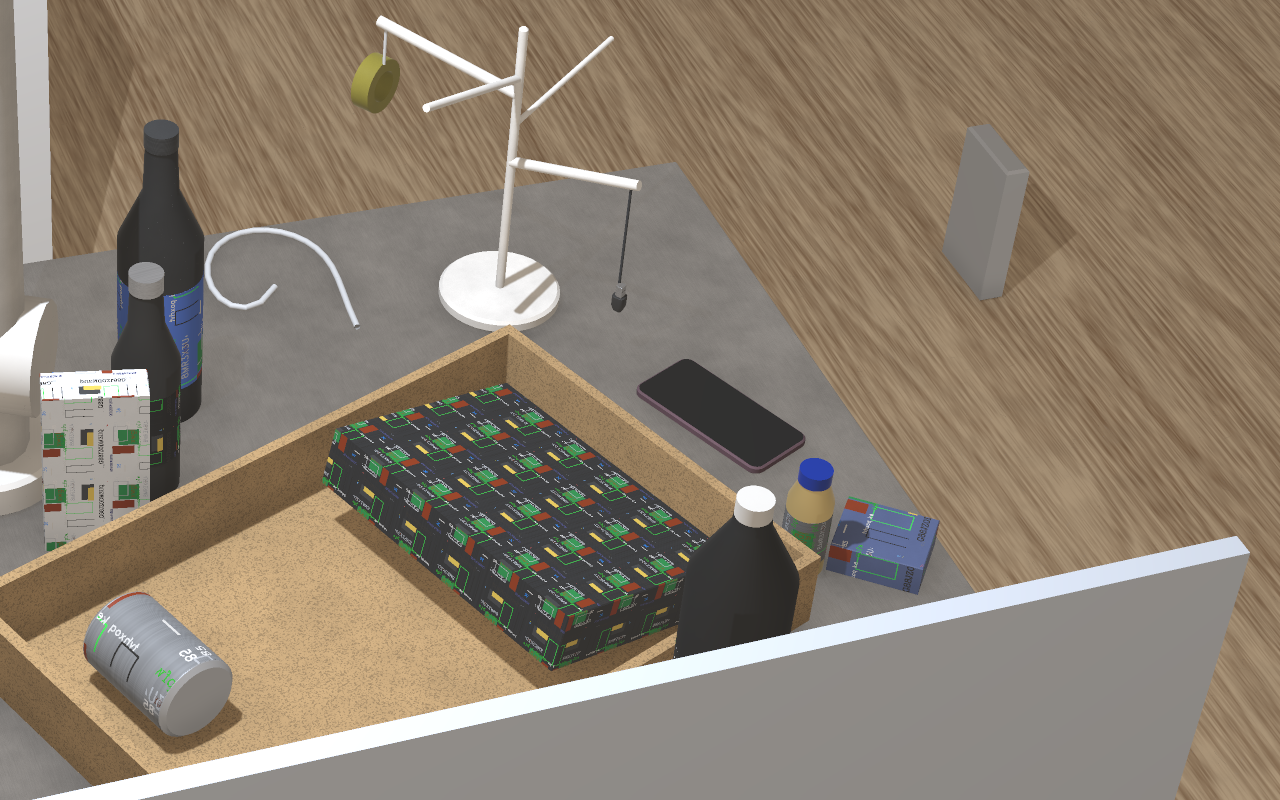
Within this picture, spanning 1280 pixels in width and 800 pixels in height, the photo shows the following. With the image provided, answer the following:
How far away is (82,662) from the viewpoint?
101.12 inches

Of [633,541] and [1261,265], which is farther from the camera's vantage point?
[1261,265]

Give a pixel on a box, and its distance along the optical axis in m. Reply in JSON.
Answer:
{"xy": [882, 545], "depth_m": 2.742}

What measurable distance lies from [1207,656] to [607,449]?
0.638 m

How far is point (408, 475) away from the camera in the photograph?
264.0 cm

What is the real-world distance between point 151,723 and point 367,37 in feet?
8.128

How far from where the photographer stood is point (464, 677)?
260.1 centimetres

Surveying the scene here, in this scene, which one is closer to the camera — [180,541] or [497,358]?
[180,541]

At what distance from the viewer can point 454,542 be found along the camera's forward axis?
2598mm

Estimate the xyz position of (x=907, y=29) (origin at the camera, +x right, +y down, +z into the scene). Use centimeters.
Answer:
(43.5, -60.3, 503.9)

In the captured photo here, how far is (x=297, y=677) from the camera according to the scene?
2581mm

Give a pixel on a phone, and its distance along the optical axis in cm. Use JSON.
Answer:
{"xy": [721, 416], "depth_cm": 289.5}

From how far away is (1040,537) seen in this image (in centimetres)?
409.6

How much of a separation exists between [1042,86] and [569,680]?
2549 millimetres

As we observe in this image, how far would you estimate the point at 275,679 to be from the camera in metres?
2.576

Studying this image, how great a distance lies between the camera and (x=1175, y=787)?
2.501 meters

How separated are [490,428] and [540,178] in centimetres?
189.9

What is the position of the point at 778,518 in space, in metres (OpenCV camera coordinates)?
(0.125, 0.107, 2.804)
